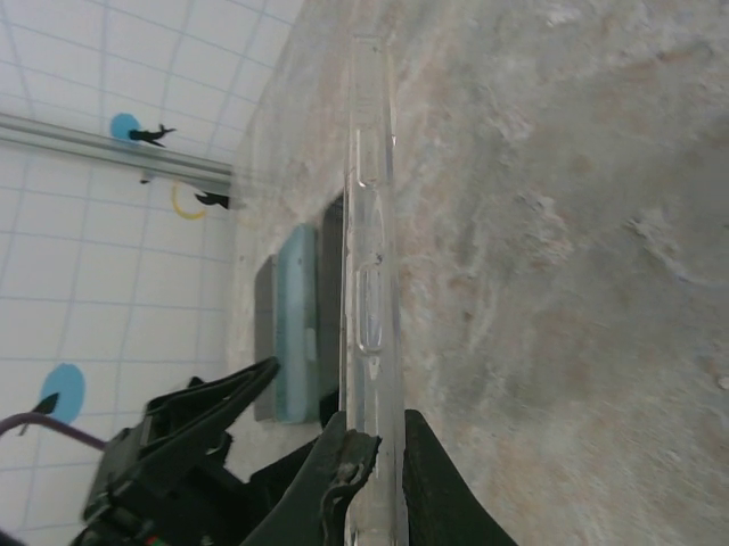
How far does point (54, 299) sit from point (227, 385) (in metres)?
0.53

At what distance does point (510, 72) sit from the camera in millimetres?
176

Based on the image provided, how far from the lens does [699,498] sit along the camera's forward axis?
0.10m

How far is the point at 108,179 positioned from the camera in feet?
2.31

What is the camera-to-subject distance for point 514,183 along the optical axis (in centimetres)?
16.8

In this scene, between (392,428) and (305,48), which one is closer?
(392,428)

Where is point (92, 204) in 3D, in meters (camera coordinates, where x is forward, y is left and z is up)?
(0.681, 0.425, 0.107)

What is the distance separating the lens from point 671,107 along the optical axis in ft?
0.39

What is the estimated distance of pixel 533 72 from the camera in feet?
0.54

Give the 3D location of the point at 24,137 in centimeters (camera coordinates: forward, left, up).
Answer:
(63.9, 49.9, 19.8)

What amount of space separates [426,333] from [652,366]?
101 mm

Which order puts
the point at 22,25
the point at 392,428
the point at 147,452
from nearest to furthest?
the point at 392,428 → the point at 147,452 → the point at 22,25

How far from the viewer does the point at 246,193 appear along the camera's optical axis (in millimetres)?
601

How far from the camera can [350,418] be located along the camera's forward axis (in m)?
0.08

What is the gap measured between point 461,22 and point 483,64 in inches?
1.34

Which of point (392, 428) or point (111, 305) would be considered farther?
point (111, 305)

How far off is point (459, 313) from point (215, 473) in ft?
0.52

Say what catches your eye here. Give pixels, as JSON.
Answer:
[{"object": "clear case", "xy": [370, 228]}]
